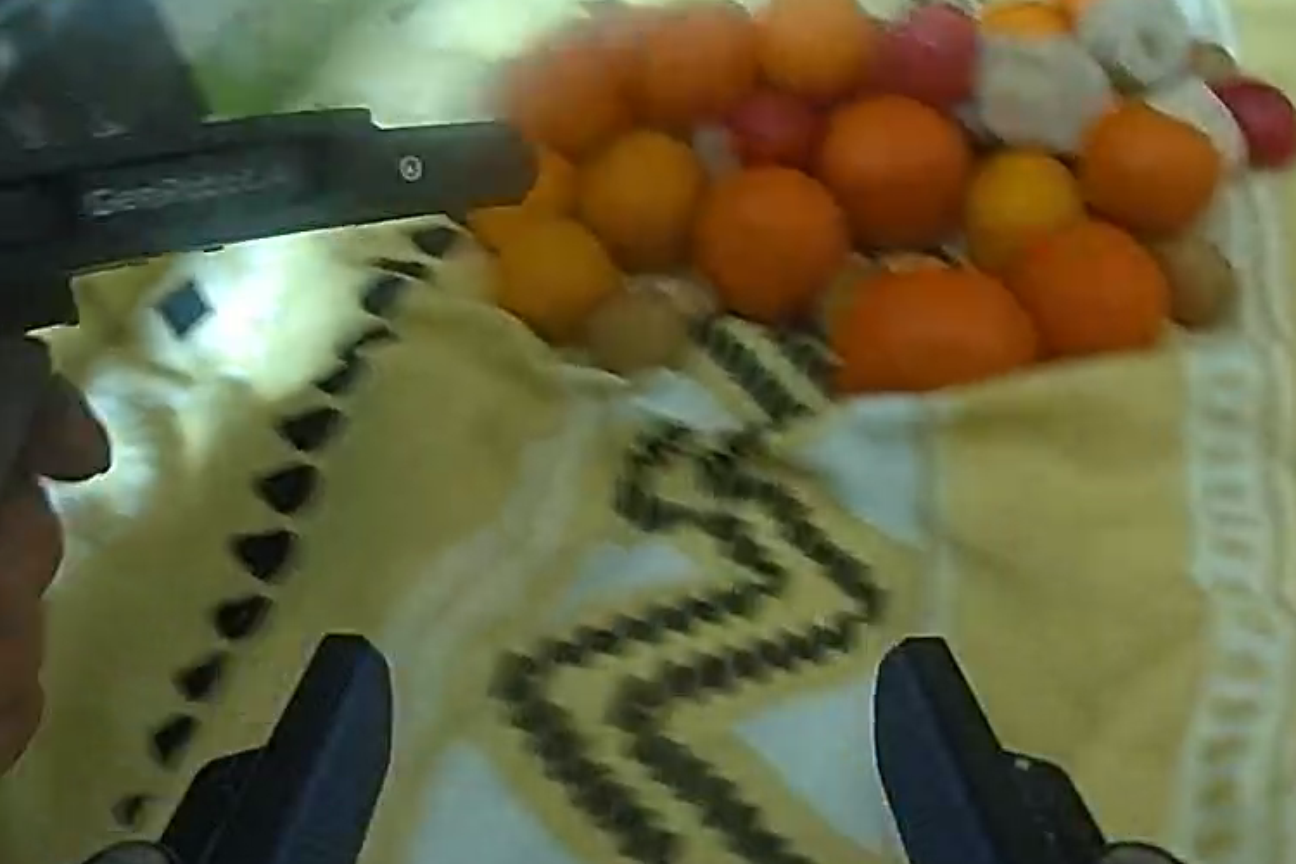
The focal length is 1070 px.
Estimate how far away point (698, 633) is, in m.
0.21
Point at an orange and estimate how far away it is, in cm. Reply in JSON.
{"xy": [895, 158], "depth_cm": 27.7}
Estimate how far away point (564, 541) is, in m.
0.23
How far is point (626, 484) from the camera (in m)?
0.25
